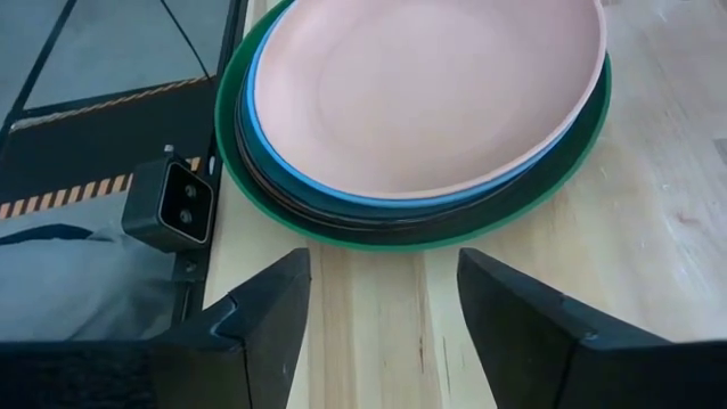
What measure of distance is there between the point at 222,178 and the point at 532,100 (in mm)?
213

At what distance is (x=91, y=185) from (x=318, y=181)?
0.22 meters

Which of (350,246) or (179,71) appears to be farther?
(179,71)

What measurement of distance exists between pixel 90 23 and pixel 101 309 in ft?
1.19

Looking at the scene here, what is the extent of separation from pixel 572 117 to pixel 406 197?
8.3cm

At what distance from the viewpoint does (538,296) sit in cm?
7.4

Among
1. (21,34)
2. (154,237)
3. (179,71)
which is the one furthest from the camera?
(21,34)

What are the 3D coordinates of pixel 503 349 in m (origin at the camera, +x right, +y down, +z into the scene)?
(0.031, 0.032, 0.081)

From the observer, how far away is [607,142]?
0.751ft

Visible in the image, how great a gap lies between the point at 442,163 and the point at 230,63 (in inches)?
7.07

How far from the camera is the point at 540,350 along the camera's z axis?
0.07m

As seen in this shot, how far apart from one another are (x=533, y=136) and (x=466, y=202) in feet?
0.15

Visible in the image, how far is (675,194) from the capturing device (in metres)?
0.21

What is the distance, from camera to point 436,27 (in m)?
0.24

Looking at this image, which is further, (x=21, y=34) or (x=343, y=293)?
(x=21, y=34)

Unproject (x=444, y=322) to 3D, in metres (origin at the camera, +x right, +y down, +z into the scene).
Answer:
(0.044, 0.064, 0.201)

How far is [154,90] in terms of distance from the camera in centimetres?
34.0

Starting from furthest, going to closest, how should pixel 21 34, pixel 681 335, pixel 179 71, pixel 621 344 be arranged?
pixel 21 34 > pixel 179 71 > pixel 681 335 > pixel 621 344

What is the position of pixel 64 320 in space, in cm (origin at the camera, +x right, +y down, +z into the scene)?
(-20.3, 7.9, 24.8)

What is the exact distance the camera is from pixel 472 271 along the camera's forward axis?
0.10m

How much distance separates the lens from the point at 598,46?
177 millimetres

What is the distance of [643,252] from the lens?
0.20 meters

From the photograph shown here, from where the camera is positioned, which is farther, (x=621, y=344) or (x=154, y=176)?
(x=154, y=176)
